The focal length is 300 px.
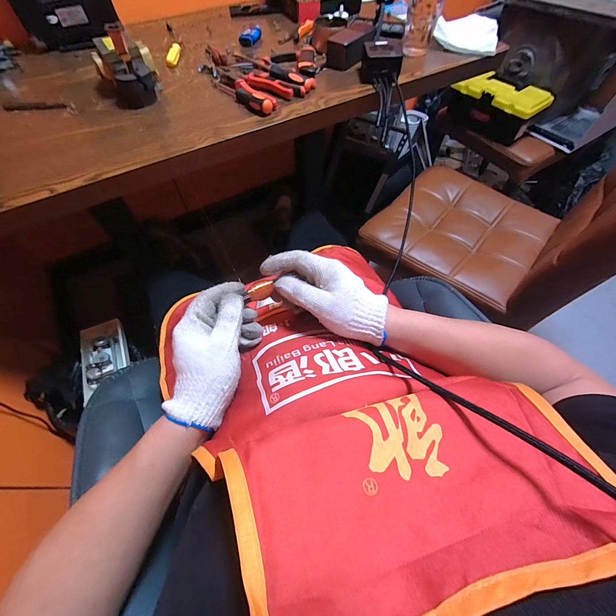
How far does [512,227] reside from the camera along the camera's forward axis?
83.4 centimetres

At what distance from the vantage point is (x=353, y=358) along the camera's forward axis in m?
0.32

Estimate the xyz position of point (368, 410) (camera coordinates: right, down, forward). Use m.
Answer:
(0.046, 0.077, 0.224)

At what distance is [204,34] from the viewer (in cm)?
74.6

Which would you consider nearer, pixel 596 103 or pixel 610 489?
pixel 610 489

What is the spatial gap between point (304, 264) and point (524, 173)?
1.03 meters

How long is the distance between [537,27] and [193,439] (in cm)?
138.7

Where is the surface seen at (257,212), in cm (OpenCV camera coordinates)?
(-20.8, -39.6, 123.4)

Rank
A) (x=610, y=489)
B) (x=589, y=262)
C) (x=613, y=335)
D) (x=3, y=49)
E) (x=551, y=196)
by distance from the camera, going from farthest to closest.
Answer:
(x=551, y=196)
(x=613, y=335)
(x=3, y=49)
(x=589, y=262)
(x=610, y=489)

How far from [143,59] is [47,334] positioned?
0.80 m

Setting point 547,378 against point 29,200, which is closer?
point 547,378

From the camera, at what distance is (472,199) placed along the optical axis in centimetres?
85.9

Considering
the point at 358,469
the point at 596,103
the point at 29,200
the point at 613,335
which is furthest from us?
the point at 613,335

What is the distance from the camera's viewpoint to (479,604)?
0.440ft

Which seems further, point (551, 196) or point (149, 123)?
point (551, 196)

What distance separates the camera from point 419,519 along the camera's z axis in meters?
0.18

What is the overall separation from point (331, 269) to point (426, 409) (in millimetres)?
175

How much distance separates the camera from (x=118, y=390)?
0.50 m

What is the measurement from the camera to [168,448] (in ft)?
0.94

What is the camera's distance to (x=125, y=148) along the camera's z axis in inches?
19.66

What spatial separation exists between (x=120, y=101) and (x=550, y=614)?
0.85 meters

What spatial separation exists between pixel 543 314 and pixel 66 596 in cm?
80.4

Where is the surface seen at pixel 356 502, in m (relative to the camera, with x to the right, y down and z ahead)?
(0.030, 0.121, 0.184)
